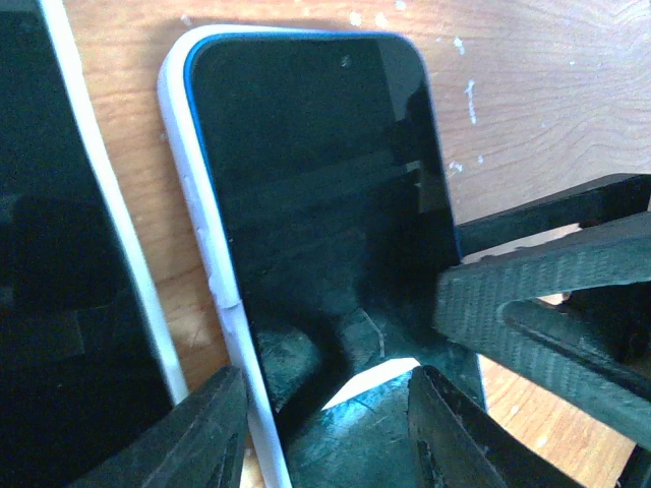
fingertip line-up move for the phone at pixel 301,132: 7 mm left; 55 mm up
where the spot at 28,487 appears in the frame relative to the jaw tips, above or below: below
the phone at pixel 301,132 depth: 100 mm
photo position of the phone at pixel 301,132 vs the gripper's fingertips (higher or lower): higher
